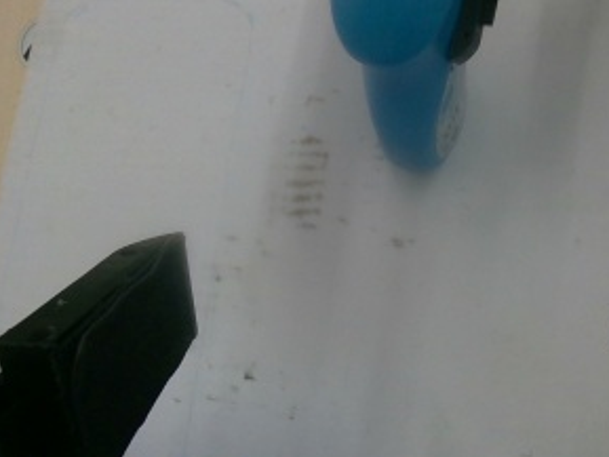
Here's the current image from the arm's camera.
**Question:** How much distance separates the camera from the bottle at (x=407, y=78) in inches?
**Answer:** 7.8 inches

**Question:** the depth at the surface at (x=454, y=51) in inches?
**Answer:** 7.6 inches

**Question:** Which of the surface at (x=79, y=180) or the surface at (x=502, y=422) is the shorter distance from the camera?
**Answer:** The surface at (x=502, y=422)

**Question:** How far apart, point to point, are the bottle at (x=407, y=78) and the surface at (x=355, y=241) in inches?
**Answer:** 6.1 inches

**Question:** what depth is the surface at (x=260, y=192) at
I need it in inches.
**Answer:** 14.1 inches

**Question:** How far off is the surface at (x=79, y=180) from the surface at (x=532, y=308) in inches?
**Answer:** 14.5 inches

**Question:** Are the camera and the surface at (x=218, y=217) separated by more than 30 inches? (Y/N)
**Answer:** N

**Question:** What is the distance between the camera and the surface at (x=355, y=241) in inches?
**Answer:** 13.1 inches

